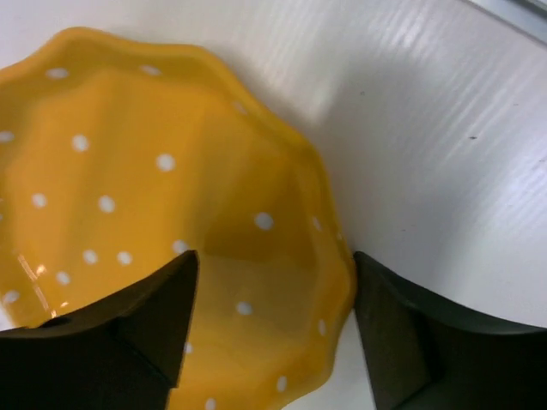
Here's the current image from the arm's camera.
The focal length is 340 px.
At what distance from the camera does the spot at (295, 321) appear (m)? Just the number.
0.154

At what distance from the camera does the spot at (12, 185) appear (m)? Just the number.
0.167

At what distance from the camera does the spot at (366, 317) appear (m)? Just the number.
0.120

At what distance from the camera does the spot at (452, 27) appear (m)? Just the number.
0.114

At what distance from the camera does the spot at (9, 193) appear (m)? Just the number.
0.169

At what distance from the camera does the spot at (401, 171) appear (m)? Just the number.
0.133

